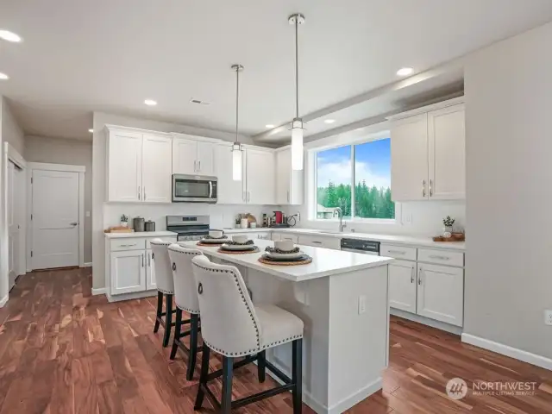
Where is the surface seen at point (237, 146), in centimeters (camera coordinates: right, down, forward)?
(-36, -57, 296)

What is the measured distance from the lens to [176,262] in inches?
92.0

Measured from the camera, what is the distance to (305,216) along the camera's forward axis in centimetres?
570

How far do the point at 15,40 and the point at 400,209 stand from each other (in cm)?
434

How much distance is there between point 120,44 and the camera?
2.66 metres

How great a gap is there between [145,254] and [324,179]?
3113 mm

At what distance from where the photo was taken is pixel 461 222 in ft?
11.5

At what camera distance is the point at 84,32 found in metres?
2.48

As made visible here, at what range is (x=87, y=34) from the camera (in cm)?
251

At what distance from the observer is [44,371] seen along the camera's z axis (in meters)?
2.40

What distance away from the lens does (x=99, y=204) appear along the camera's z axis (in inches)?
180

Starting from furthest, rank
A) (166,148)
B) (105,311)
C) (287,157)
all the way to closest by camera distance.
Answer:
(287,157)
(166,148)
(105,311)

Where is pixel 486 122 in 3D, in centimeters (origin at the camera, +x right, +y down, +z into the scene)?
(183, -74, 273)

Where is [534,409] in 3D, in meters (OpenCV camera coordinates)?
(1.58, 1.23, 1.92)

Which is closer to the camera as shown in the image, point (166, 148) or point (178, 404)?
point (178, 404)

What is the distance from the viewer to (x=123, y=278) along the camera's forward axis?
4.18 metres

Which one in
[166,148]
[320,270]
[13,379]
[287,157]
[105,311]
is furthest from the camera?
[287,157]

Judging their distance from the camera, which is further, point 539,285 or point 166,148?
point 166,148

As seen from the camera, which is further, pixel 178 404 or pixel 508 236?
pixel 508 236

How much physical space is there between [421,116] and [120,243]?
4044 mm

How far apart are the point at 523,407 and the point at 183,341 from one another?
8.60ft

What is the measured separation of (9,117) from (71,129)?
1266mm

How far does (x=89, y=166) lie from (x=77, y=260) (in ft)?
6.69
